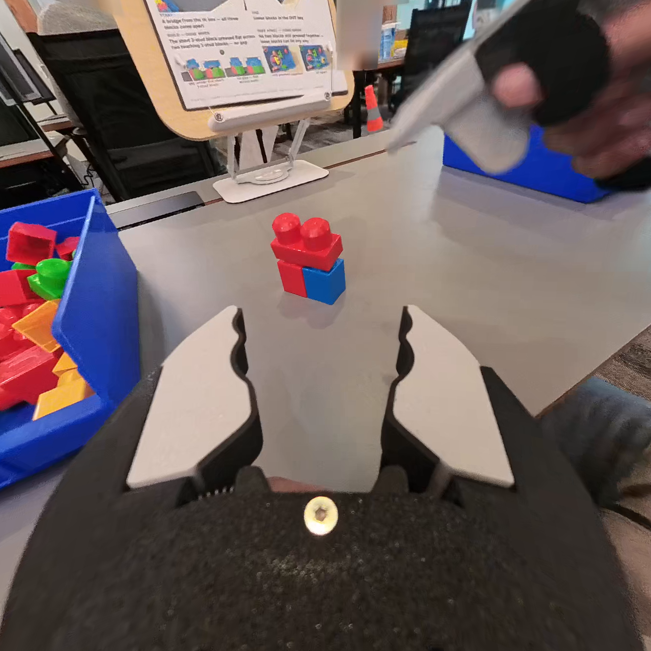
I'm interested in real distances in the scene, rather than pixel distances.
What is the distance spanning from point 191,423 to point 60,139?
261.3 cm

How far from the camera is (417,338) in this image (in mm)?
100

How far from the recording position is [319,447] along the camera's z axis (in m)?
0.185

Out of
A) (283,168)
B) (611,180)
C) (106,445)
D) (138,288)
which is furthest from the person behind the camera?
(283,168)

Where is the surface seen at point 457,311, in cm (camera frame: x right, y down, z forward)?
(12.6, -1.4, 26.0)

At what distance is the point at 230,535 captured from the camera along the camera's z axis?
0.047 meters

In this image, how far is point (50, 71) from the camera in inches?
42.83

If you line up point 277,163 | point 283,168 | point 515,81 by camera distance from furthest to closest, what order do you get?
point 277,163
point 283,168
point 515,81

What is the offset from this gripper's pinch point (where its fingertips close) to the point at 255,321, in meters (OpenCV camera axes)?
(-0.071, 0.006, 0.138)

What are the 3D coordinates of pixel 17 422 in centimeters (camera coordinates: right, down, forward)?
(-25.1, 7.9, 22.2)

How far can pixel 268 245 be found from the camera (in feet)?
1.283

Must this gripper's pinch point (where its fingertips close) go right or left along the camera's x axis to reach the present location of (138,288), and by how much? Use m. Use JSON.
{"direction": "left", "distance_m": 0.237}

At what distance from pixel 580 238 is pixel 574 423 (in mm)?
216

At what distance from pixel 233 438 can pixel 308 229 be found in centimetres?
20.2

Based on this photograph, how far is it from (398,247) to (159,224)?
0.420 meters

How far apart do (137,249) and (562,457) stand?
0.528 metres

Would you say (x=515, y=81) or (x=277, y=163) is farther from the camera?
(x=277, y=163)

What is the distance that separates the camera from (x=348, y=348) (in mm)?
243

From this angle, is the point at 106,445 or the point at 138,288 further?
the point at 138,288

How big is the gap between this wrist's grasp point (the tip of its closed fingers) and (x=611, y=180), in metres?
0.191

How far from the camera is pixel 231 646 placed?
0.036 metres

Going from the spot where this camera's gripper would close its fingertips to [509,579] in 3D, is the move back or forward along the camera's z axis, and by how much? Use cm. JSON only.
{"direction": "back", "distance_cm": 10.1}

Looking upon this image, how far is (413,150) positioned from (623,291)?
540 mm

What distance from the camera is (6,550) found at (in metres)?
0.162

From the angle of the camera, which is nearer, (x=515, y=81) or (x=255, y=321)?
(x=515, y=81)

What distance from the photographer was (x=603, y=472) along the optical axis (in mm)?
285

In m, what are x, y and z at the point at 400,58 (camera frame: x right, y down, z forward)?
(0.626, -2.217, 2.268)
